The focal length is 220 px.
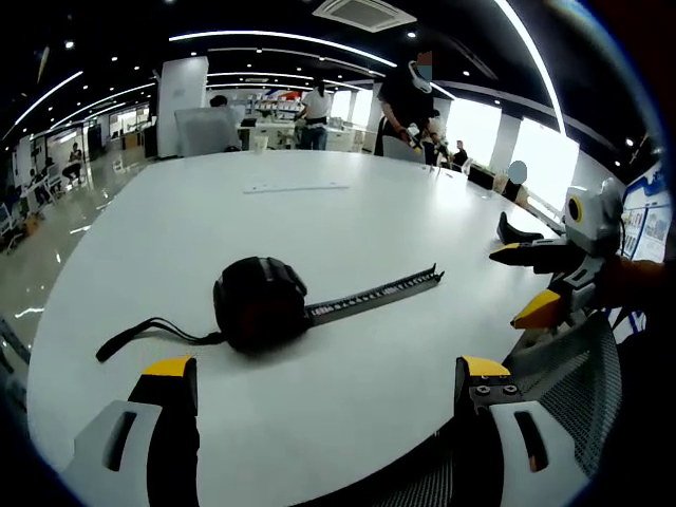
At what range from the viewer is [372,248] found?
1.295 feet

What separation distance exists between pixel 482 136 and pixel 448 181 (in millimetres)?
4553

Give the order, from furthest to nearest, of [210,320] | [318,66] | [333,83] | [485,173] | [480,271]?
[333,83]
[318,66]
[485,173]
[480,271]
[210,320]

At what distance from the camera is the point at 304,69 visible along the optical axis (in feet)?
15.654

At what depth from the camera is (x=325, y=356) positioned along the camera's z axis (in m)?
0.216

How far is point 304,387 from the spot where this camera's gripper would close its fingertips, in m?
0.101

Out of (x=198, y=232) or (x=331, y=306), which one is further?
(x=198, y=232)

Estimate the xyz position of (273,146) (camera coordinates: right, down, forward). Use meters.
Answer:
(-0.919, -1.650, 2.979)

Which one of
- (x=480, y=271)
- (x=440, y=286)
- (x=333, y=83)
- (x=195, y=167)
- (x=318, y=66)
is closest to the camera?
(x=440, y=286)

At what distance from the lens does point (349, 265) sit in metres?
0.346

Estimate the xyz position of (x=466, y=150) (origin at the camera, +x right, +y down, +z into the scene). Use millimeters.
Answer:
(3263, -2610, 4361)

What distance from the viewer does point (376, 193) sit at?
2.181 feet

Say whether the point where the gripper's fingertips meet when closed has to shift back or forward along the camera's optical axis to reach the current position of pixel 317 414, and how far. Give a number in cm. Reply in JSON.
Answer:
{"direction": "forward", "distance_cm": 4.8}

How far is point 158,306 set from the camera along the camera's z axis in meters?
0.215

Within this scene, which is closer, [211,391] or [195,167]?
[211,391]

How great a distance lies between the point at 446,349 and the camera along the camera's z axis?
9.32 inches

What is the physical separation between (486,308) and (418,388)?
0.206 m

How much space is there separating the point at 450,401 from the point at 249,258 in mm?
252

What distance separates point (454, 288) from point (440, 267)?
0.186 feet

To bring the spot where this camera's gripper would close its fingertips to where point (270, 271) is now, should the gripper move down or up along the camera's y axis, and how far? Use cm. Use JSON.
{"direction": "up", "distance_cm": 4.6}

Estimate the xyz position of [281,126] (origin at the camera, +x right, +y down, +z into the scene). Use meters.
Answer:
(-0.775, -1.909, 2.820)

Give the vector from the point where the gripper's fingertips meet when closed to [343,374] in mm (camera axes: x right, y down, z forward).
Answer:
(6, 60, 86)

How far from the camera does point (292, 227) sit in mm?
413

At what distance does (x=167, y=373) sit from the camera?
0.231ft

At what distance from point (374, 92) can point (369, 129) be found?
1194 mm

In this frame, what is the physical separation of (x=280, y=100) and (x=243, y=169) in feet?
18.993
